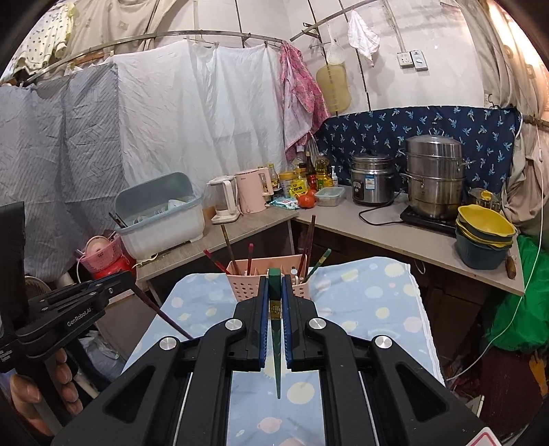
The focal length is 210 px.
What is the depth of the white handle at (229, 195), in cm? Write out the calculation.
Real span ≈ 17.4 cm
Edge pixels: (226, 180), (233, 213)
Span in pixels = sqrt((233 - 226)^2 + (213 - 180)^2) = 34 px
Depth = focal length * real span / span in pixels = 210 * 17.4 / 34 = 107.5 cm
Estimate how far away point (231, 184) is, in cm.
104.8
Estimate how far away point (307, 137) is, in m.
1.447
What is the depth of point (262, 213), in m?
1.144
